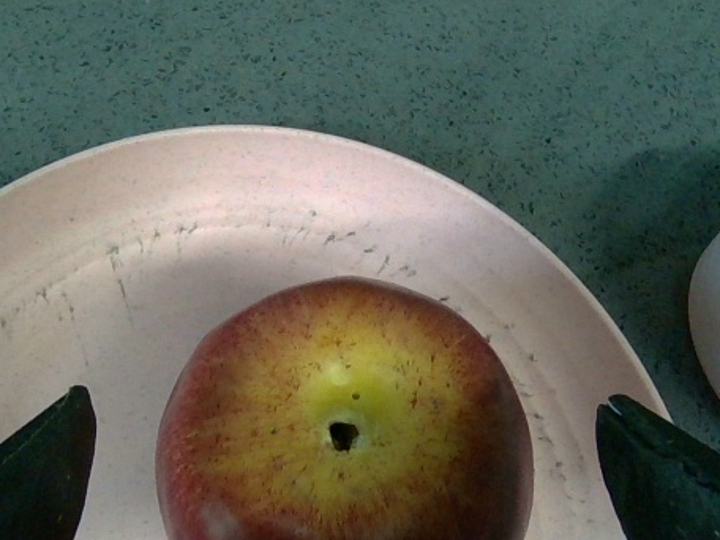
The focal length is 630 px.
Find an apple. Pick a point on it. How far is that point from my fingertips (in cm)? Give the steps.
Where the fingertips would meet: at (340, 414), depth ≈ 10.2 cm
Apple: at (346, 471), depth ≈ 10.2 cm
Forward = object depth - fingertip depth = 10.2 - 10.2 = 0.0 cm
Right of the fingertips ≈ 0.1 cm
Down from the fingertips ≈ 0.9 cm
Total distance = √(forward² + right² + down²) = √(0.0² + 0.1² + 0.9²) = 0.9 cm
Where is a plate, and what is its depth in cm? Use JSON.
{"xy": [90, 272], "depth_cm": 18.8}
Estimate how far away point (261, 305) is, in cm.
12.3
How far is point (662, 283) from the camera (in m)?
0.217
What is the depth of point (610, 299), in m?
0.211
